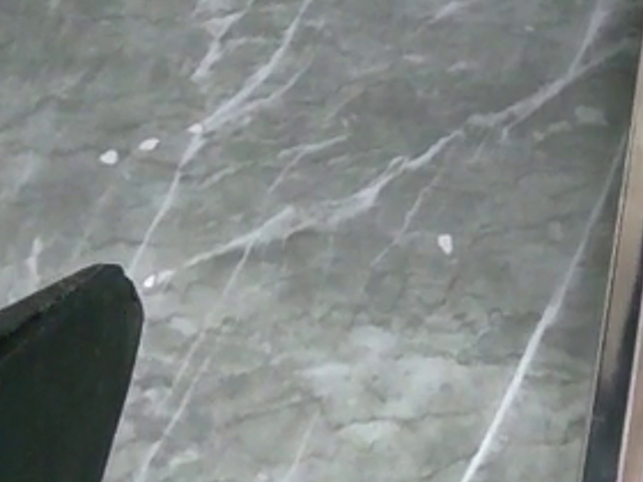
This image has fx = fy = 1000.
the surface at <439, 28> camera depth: 276 mm
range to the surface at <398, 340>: 268 mm
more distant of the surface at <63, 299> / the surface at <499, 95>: the surface at <499, 95>
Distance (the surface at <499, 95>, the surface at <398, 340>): 73 mm
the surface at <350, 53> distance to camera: 276 mm
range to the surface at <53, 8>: 282 mm
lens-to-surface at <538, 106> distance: 272 mm
